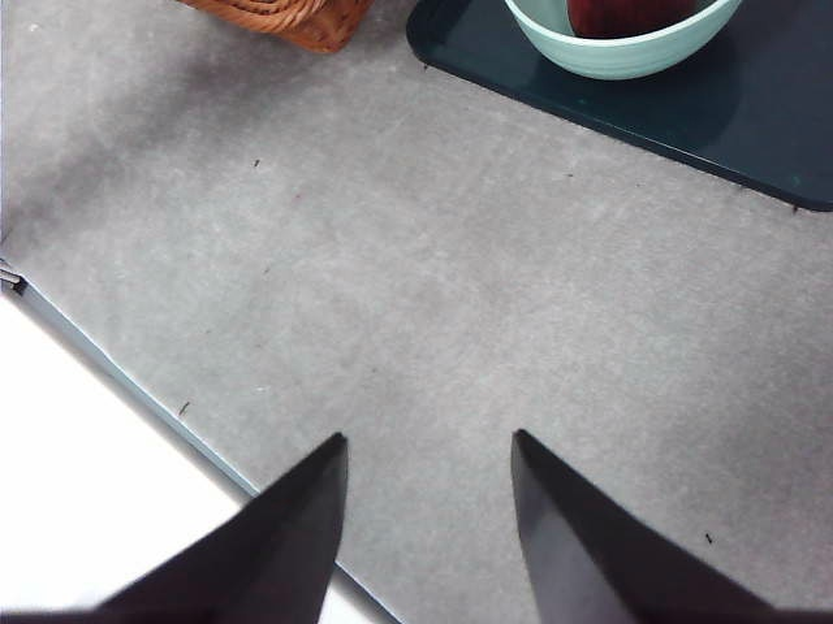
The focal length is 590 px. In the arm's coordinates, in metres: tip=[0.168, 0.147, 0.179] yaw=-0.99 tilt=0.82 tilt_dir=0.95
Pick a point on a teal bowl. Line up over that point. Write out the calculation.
Teal bowl: at (629, 57)
Where the gripper would land: (553, 502)
Offset right in the image ≈ 0.054 m
Offset up in the image ≈ 0.183 m
Image right, in the arm's axes = (cos(yaw), sin(yaw)) = (cos(-0.99), sin(-0.99)) = (0.549, -0.836)
Image up, in the arm's axes = (-sin(yaw), cos(yaw)) = (0.836, 0.549)
Move = offset right × image right + offset up × image up = 0.054 × (0.549, -0.836) + 0.183 × (0.836, 0.549) = (0.183, 0.055) m
New position = tip + move = (0.168, 0.147) + (0.183, 0.055) = (0.351, 0.202) m
Distance to move = √(0.183² + 0.055²) = 0.191 m
Lined up before moving (within 0.02 m)? 0.191 ≥ 0.02, so no
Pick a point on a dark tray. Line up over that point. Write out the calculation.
Dark tray: at (742, 111)
Where the gripper would land: (553, 502)
Offset right in the image ≈ 0.103 m
Offset up in the image ≈ 0.177 m
Image right, in the arm's axes = (cos(yaw), sin(yaw)) = (cos(-0.99), sin(-0.99)) = (0.549, -0.836)
Image up, in the arm's axes = (-sin(yaw), cos(yaw)) = (0.836, 0.549)
Move = offset right × image right + offset up × image up = 0.103 × (0.549, -0.836) + 0.177 × (0.836, 0.549) = (0.205, 0.011) m
New position = tip + move = (0.168, 0.147) + (0.205, 0.011) = (0.373, 0.158) m
Distance to move = √(0.205² + 0.011²) = 0.205 m
Lined up before moving (within 0.02 m)? 0.205 ≥ 0.02, so no
